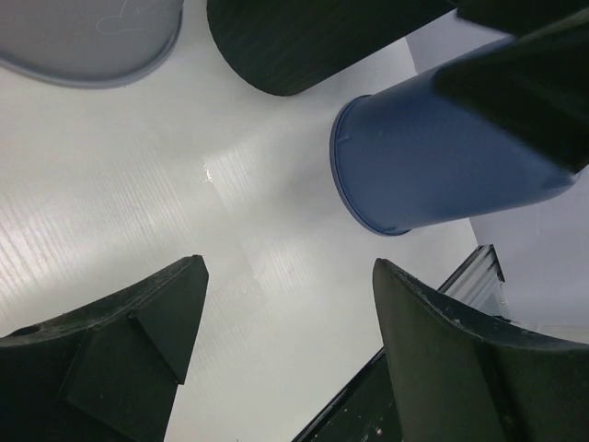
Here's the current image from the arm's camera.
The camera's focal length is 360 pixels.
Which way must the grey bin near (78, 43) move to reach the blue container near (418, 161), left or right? right
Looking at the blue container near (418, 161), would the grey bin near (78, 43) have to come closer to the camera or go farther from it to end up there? farther
